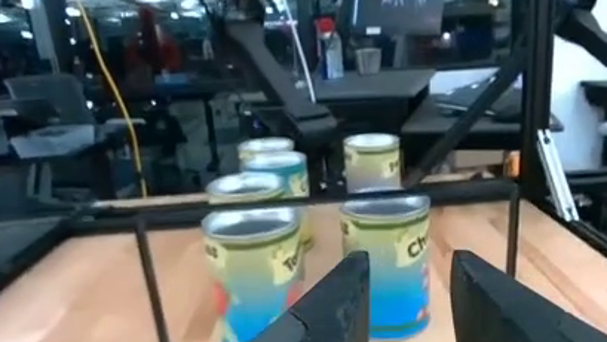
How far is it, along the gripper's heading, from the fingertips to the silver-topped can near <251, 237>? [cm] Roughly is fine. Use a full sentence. The approach-axis offset between the TCP and the silver-topped can near <251, 237> is 18 centimeters.
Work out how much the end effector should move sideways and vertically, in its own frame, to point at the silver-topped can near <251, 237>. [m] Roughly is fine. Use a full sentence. To center the silver-topped can near <251, 237> on the tool axis, the gripper moves 0.08 meters left and 0.08 meters down.
